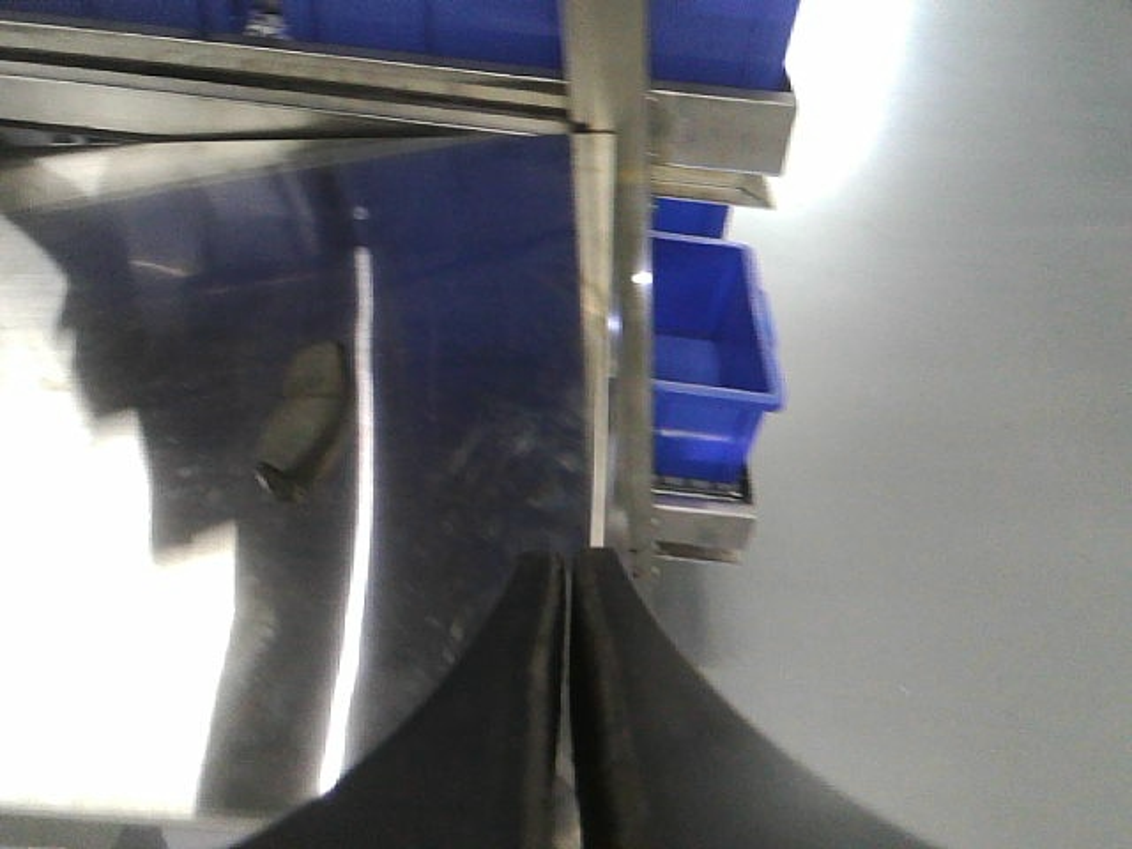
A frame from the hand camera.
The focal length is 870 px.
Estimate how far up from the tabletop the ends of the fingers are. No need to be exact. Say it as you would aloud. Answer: Nine inches.
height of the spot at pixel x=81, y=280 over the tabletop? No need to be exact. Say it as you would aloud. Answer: Zero inches.
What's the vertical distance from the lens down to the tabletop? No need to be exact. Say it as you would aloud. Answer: Thirteen inches.
